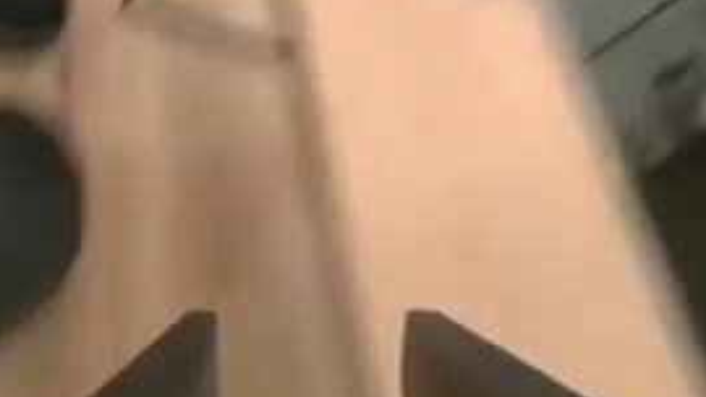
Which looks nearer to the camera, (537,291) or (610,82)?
(537,291)

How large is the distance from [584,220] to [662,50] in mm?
3139

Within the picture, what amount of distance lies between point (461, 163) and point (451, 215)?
0.03 m

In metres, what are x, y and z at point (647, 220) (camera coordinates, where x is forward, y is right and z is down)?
(2.460, 0.801, 0.061)

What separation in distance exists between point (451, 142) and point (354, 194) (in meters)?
0.07

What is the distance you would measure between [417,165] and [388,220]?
3.8 cm

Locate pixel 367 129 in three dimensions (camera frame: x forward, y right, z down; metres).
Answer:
(0.335, 0.004, -0.027)

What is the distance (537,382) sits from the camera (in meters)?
0.09

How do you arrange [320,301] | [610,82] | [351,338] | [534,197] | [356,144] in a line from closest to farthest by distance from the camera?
1. [351,338]
2. [356,144]
3. [534,197]
4. [320,301]
5. [610,82]

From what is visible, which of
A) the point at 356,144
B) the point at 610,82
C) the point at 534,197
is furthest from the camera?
the point at 610,82

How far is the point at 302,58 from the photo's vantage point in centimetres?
33.8

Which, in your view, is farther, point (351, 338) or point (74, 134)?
point (74, 134)

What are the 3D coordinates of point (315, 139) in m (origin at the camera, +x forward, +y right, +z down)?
(0.320, -0.015, -0.022)

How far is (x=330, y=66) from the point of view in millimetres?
341

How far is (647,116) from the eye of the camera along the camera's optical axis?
9.635 feet

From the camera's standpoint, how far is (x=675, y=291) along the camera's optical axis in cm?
238.7

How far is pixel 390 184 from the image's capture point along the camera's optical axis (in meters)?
0.33

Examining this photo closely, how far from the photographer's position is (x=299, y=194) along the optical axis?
509 mm

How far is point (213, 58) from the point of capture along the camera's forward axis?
52.2cm

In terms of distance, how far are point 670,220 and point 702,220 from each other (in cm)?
8.2

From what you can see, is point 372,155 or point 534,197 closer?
point 372,155

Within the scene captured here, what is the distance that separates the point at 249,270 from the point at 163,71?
0.13 metres

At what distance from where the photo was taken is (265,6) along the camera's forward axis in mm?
582
